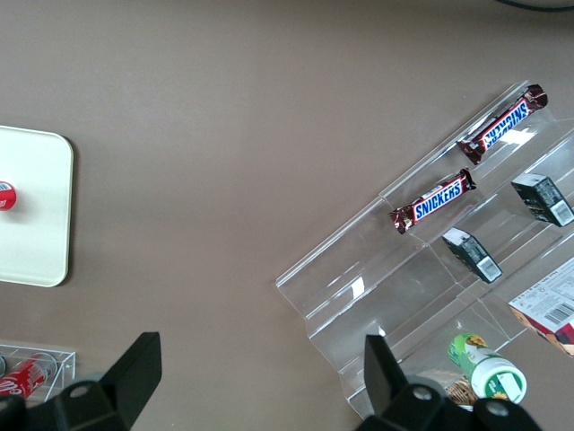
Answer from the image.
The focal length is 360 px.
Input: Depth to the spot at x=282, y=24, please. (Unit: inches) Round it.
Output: 22 in
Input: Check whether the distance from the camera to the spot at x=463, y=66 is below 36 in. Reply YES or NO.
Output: YES
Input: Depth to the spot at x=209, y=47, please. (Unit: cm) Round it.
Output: 56 cm
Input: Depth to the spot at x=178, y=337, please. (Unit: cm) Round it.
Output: 63 cm
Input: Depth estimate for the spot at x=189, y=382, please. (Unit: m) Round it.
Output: 0.64 m
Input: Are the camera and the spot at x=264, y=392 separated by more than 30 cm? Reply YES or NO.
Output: YES
